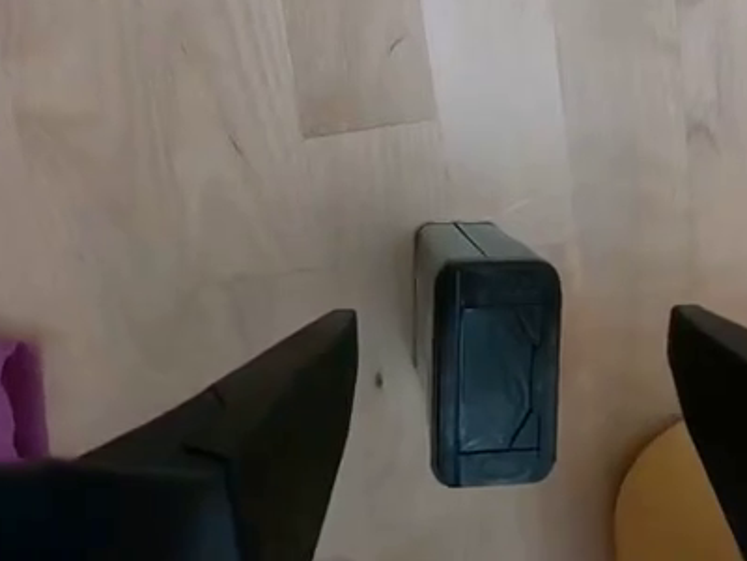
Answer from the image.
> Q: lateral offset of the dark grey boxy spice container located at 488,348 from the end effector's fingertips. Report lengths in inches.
left: 0.1 in
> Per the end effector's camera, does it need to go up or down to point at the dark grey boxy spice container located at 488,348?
down
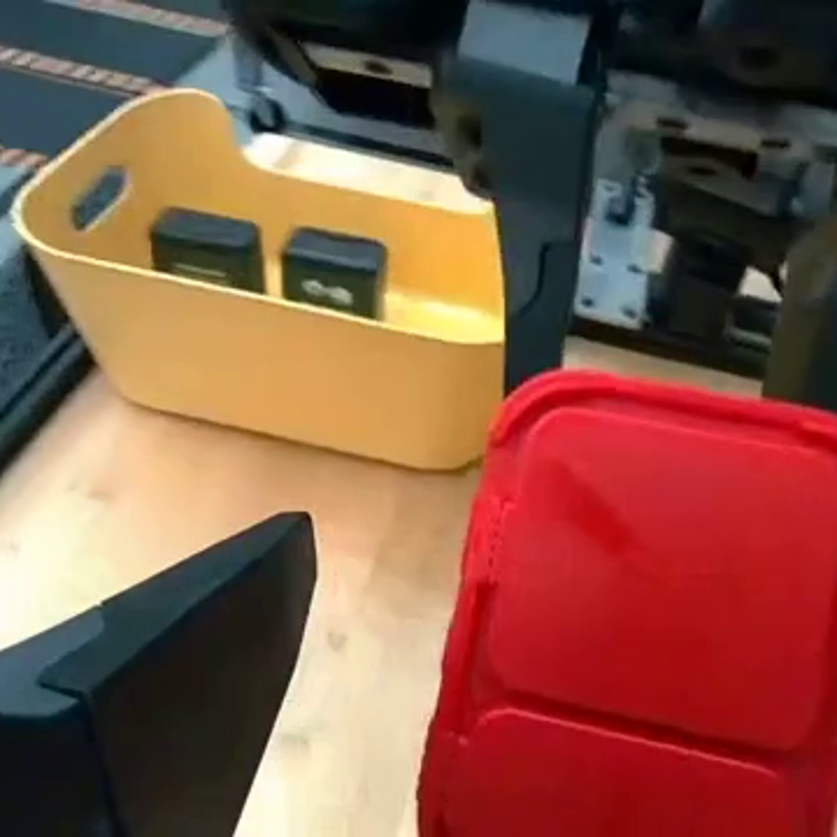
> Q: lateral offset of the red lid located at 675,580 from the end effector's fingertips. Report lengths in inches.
right: 0.4 in
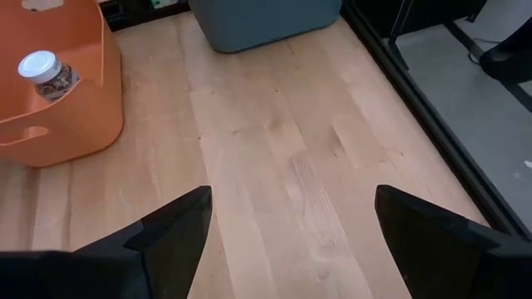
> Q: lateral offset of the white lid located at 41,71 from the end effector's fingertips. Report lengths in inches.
left: 11.2 in
